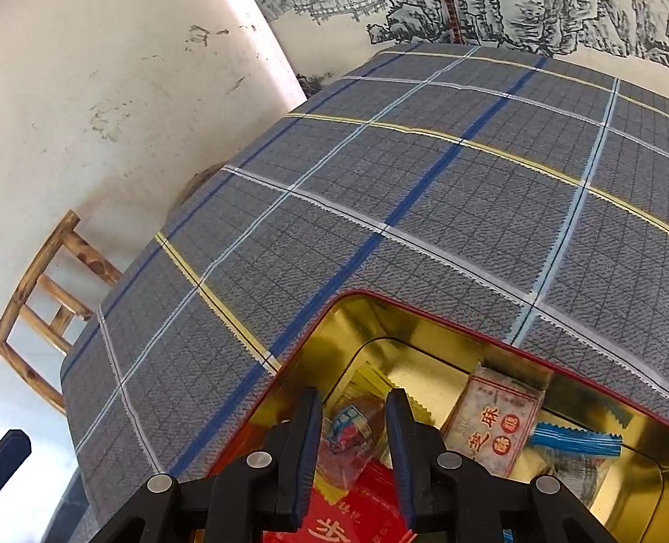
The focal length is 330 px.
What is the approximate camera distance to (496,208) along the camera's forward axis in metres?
0.19

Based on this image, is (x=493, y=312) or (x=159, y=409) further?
(x=159, y=409)

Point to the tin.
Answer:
[660, 484]

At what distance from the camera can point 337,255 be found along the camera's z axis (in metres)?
0.21

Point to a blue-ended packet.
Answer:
[574, 443]

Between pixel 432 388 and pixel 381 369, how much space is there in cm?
2.7

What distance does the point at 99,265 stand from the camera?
1.864ft

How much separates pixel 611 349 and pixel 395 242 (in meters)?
0.14

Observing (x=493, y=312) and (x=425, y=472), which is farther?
(x=493, y=312)

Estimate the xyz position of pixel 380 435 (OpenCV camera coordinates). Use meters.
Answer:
(0.018, 0.065, 0.120)

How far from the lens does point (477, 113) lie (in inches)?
10.41

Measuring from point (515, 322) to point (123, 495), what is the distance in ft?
0.92

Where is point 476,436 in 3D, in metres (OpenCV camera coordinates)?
(0.052, 0.059, 0.101)

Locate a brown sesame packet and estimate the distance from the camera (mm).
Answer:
(498, 422), 101 mm

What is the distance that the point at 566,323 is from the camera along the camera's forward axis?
5.30 inches

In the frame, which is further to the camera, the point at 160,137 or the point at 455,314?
the point at 160,137

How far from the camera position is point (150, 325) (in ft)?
0.81

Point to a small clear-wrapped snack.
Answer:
(350, 430)

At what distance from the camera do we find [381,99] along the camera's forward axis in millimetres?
338

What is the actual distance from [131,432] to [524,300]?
27.5 centimetres

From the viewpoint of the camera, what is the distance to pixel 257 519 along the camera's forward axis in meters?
0.06
